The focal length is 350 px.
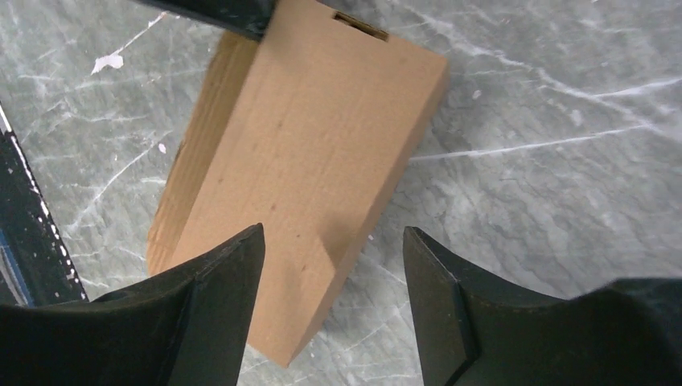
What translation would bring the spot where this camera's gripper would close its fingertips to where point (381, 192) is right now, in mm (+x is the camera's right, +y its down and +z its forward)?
(23, -18, 26)

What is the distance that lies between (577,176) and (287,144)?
160 millimetres

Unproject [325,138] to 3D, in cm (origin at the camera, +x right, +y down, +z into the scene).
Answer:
(-1.1, -2.6, 17.5)

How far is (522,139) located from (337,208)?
0.375ft

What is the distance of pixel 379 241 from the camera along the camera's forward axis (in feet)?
0.741

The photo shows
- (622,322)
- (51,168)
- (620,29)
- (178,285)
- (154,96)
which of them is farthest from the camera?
(51,168)

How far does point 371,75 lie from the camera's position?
166 mm

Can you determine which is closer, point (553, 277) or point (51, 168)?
point (553, 277)

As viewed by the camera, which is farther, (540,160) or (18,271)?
(18,271)

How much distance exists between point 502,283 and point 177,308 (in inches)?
2.97

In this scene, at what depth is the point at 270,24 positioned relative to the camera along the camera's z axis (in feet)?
0.584

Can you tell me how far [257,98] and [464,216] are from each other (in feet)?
0.449

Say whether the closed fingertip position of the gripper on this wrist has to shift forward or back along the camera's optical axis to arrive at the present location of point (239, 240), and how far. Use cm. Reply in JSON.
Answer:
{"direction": "back", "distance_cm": 2.5}

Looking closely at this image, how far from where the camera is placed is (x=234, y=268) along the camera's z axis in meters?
0.110

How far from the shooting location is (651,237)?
18.6 cm

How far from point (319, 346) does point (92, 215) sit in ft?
0.715

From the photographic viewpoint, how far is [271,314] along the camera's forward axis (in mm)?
190

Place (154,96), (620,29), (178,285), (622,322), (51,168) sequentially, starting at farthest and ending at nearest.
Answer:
(51,168) → (154,96) → (620,29) → (178,285) → (622,322)

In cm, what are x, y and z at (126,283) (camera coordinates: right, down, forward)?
(-18.1, 7.6, 28.4)

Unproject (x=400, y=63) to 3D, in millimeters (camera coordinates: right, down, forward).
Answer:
(25, -60, 162)

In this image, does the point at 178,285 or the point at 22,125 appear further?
the point at 22,125

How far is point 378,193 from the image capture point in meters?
0.171

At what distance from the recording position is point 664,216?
18.4 centimetres

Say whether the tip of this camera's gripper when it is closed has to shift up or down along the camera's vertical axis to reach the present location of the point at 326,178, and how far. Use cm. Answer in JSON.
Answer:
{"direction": "up", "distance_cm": 2.5}

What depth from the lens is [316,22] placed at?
0.172m

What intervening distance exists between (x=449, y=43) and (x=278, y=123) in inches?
4.38

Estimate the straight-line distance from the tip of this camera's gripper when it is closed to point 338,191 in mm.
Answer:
32
